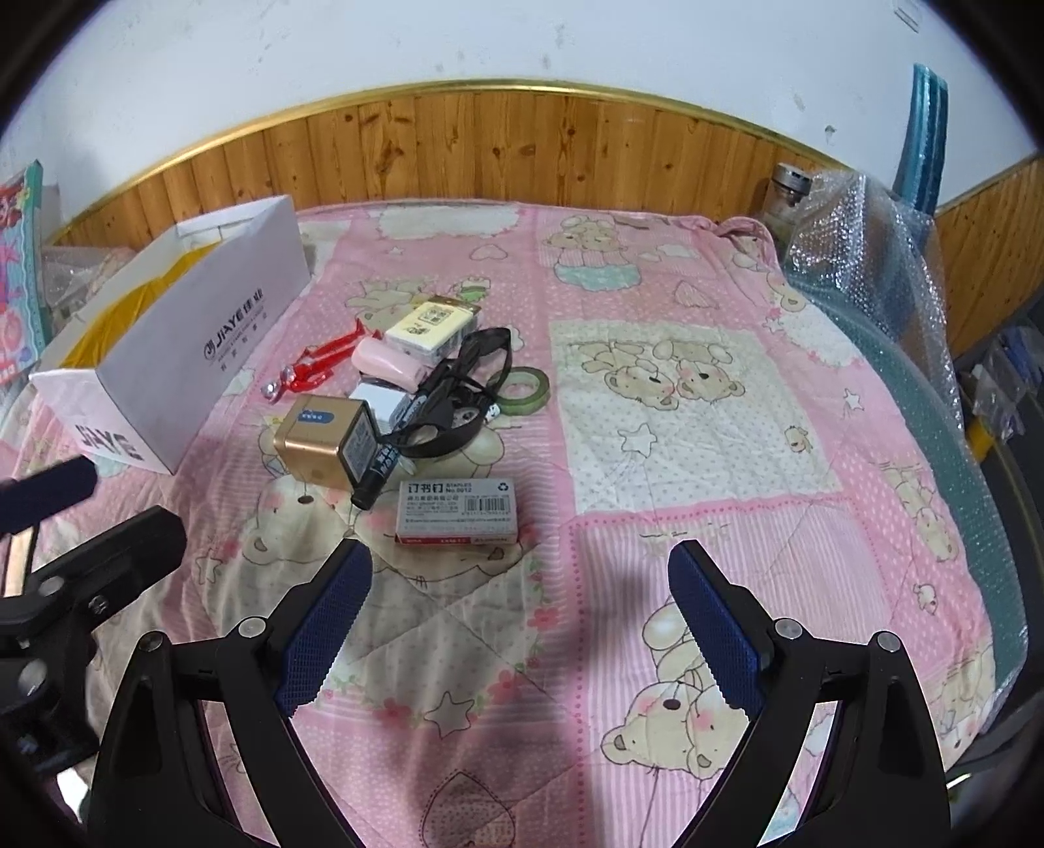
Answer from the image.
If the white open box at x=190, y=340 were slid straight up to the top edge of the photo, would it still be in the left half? Yes
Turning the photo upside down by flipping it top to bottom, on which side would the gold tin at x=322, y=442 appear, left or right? Left
